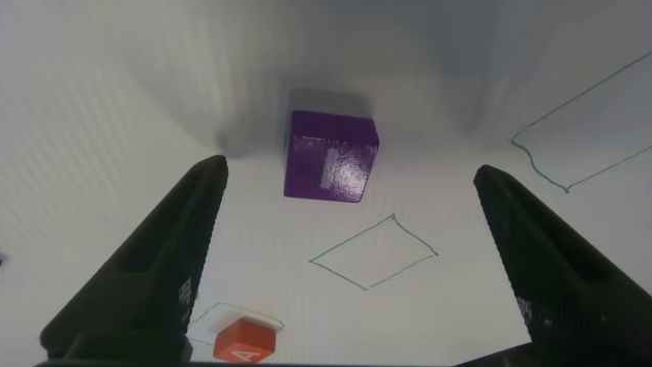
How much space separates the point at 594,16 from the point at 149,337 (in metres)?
0.147

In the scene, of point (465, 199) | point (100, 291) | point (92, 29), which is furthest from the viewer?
point (465, 199)

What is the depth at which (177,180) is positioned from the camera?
139 mm

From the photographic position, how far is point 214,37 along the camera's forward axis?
0.103 m

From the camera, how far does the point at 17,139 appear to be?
0.122 meters

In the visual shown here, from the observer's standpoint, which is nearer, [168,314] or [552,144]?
[168,314]

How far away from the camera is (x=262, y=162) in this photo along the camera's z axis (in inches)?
5.31

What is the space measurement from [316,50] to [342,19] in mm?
12

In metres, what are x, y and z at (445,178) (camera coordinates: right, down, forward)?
(0.052, -0.002, 0.145)

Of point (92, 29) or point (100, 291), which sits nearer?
point (100, 291)

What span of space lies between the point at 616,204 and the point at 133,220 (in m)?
0.229

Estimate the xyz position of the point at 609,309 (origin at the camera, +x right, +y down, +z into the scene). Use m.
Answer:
(0.059, 0.026, 0.069)

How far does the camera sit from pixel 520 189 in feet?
0.341

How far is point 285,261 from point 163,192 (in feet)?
0.230

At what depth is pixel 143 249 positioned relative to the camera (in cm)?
8.3

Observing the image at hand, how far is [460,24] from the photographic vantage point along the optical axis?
103 mm

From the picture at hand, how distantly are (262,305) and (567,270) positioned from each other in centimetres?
17.1

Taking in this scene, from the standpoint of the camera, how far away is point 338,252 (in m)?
0.175

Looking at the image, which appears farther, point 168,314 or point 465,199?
point 465,199

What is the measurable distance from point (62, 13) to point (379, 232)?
14.4 cm

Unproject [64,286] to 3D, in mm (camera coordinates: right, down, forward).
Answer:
(-148, 58, 186)

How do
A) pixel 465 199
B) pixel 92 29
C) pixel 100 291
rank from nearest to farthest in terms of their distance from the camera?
pixel 100 291
pixel 92 29
pixel 465 199

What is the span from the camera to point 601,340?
0.219ft
